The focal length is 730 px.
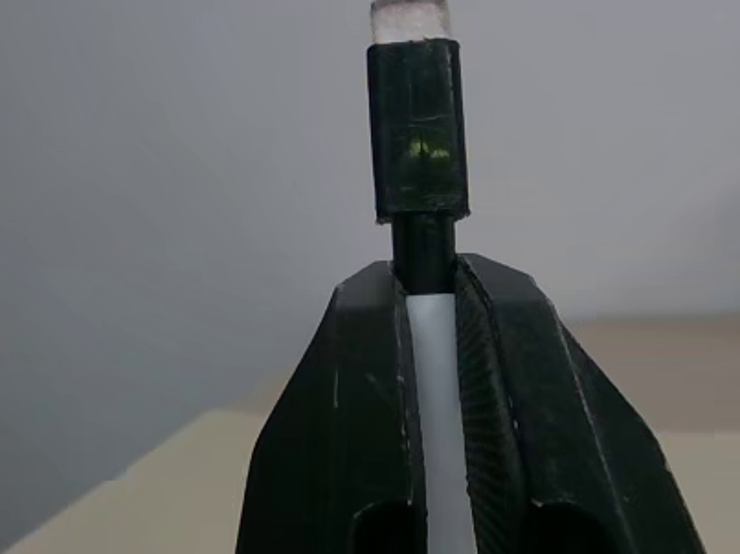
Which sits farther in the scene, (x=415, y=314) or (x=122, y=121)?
(x=122, y=121)

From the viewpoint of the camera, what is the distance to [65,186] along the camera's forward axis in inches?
31.88

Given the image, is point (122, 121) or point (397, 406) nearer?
point (397, 406)

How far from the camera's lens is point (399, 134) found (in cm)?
9.9

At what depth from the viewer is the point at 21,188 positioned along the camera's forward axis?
2.739 ft

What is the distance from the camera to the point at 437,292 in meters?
0.099

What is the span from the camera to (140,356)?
83.7cm

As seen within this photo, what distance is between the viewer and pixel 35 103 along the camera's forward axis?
0.794 m

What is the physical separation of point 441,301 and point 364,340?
2.6 centimetres

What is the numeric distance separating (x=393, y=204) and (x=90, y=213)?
2.555 feet

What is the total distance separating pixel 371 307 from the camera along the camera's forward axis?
8.4 cm

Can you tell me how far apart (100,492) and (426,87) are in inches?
17.67

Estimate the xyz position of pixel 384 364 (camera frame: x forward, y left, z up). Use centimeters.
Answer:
(7.1, -0.1, -0.8)

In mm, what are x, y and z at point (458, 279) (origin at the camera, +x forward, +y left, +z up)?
(97, -12, 0)

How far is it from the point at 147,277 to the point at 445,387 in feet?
2.465

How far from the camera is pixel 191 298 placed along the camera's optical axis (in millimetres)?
787

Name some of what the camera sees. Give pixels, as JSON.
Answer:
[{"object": "white marker", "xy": [447, 474]}]

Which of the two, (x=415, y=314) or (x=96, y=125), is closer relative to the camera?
(x=415, y=314)
